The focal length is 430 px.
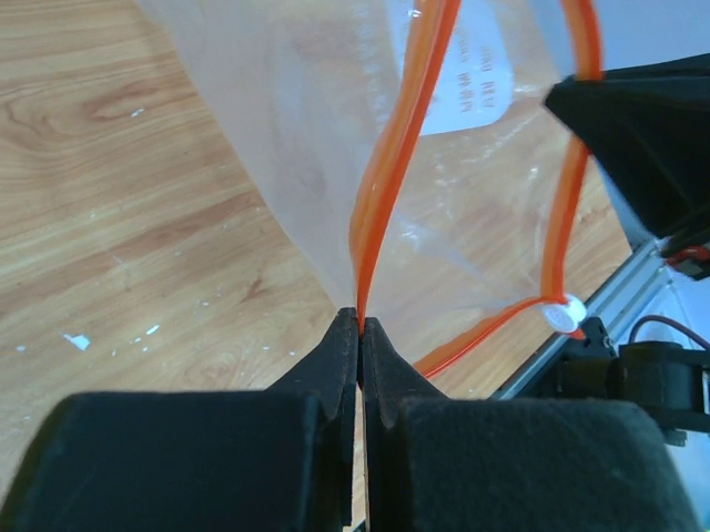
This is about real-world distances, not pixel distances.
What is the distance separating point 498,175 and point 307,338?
291 millimetres

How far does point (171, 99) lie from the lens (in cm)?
31.4

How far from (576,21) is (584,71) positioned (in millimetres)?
20

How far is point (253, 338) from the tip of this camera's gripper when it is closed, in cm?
19.0

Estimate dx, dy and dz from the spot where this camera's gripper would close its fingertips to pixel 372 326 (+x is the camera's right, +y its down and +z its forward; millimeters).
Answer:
(4, -2, -21)

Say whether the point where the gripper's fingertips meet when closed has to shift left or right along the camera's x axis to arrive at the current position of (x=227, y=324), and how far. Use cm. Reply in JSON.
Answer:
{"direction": "left", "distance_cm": 9.6}

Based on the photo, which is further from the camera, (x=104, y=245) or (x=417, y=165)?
(x=417, y=165)

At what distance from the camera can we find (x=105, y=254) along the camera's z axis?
0.278 meters

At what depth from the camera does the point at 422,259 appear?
41.1 cm

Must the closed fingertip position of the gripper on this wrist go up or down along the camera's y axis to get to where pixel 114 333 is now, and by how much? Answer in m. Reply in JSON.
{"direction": "down", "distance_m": 0.022}

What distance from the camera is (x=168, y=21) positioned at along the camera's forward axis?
320 millimetres

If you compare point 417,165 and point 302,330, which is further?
point 417,165

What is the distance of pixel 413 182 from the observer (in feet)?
1.379

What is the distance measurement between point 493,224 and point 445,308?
11.9 centimetres

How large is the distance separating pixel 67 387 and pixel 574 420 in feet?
0.991

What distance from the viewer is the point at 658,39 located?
52.7 cm

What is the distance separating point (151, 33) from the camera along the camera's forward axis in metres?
0.313

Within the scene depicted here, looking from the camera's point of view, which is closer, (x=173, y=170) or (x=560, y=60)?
(x=173, y=170)

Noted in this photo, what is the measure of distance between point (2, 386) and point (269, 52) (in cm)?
30.4

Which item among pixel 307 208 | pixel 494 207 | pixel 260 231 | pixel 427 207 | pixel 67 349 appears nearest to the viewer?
pixel 67 349

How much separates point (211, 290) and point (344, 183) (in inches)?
5.92

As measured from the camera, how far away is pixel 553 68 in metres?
0.578

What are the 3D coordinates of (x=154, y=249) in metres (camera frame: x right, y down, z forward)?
(-0.141, -0.014, 0.294)

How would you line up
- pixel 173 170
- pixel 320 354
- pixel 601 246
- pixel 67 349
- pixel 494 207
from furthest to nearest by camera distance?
1. pixel 601 246
2. pixel 494 207
3. pixel 173 170
4. pixel 67 349
5. pixel 320 354

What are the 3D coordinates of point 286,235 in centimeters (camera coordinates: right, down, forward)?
(-6.0, -2.7, 34.6)

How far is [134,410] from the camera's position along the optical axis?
0.034 metres

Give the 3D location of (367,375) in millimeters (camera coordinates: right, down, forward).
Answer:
(1, 23, 93)
